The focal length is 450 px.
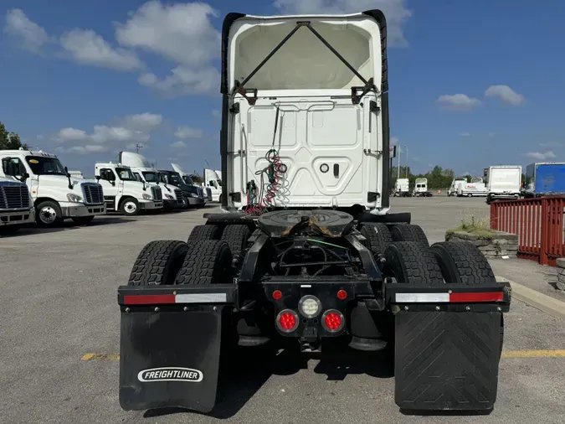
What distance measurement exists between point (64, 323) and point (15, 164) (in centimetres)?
1361

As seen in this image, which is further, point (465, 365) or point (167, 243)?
point (167, 243)

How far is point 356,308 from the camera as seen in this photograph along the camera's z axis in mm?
3191

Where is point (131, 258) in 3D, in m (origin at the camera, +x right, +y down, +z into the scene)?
(-3.20, 0.99, 9.60)

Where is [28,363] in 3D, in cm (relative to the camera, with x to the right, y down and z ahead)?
(-226, 135, 404)

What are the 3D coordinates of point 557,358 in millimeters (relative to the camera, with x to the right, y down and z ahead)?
(2435, 1295, 4012)

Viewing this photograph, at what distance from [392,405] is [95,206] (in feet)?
55.7

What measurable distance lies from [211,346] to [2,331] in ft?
10.8

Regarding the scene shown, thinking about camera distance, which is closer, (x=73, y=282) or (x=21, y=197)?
(x=73, y=282)

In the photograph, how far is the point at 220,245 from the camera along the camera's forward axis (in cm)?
363

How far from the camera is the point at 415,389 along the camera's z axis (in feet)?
9.47

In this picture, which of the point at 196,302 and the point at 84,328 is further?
the point at 84,328

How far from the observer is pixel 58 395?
11.2 ft

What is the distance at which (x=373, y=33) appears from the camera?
18.8 feet

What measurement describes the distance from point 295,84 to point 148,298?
14.4ft

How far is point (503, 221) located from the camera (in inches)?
393

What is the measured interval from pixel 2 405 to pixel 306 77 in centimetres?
517

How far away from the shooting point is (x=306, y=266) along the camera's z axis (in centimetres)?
381

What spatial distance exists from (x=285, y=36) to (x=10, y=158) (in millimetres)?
14162

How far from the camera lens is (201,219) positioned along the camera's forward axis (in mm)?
19984

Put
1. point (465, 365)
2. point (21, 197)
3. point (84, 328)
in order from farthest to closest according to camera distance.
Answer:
point (21, 197)
point (84, 328)
point (465, 365)

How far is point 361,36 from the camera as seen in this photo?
19.3 feet

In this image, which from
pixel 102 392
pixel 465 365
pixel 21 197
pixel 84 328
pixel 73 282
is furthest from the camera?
pixel 21 197
